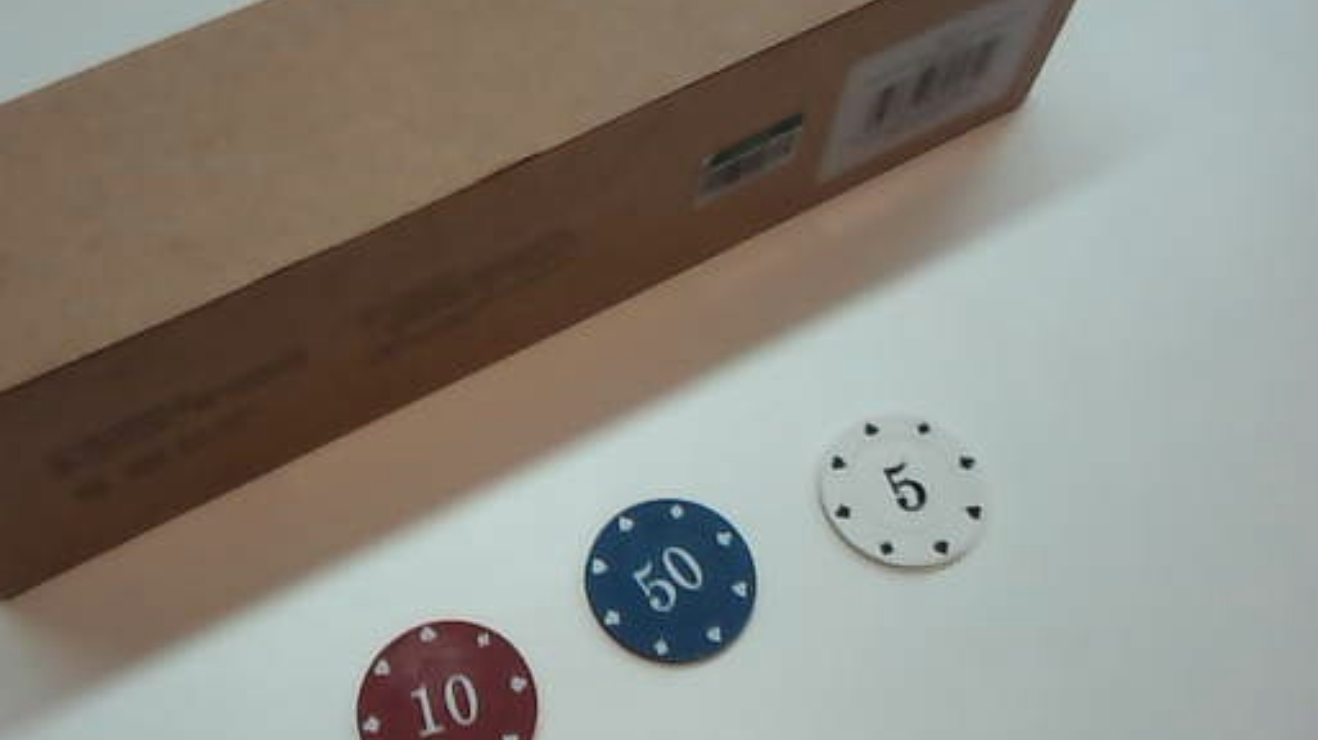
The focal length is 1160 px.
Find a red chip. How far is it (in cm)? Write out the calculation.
Location: (448, 695)
Endpoints: (358, 713), (535, 713)
Size in the image = 535 - 358 = 177 px
True size: about 3.8 cm
Distance = focal length * true size / size in the image = 1160 * 3.8 / 177 = 24.9 cm
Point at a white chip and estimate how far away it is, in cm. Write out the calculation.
Location: (905, 497)
Endpoints: (820, 492), (982, 492)
Size in the image = 982 - 820 = 162 px
True size: about 3.8 cm
Distance = focal length * true size / size in the image = 1160 * 3.8 / 162 = 27.2 cm
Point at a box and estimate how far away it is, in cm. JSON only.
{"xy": [88, 304], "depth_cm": 21.5}
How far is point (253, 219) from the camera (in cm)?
22.3
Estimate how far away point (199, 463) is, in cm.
25.5
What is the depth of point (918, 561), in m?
0.266
